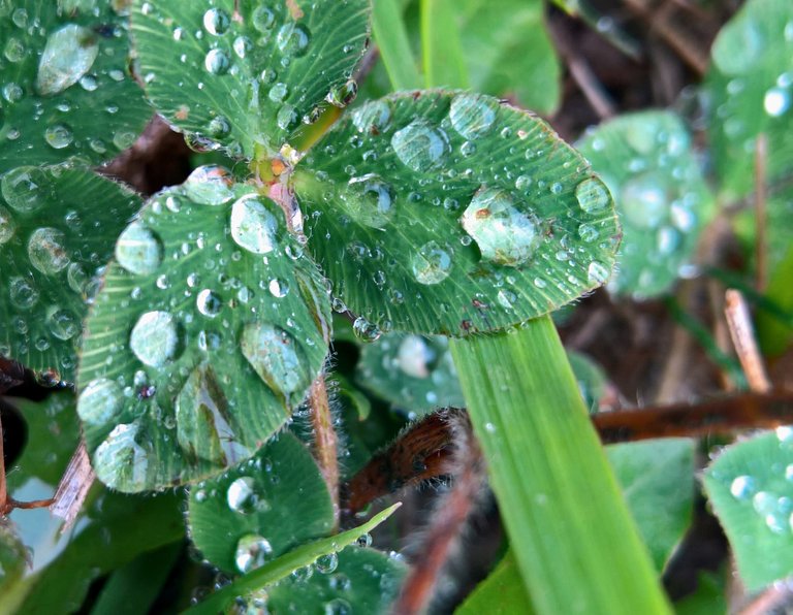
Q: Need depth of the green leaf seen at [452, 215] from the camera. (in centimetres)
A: 6.4
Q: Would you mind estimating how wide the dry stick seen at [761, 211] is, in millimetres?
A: 1
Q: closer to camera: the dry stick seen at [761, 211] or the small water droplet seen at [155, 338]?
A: small water droplet
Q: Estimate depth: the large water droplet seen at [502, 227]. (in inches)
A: 2.5
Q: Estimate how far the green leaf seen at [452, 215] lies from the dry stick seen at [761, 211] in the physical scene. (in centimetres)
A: 5.1
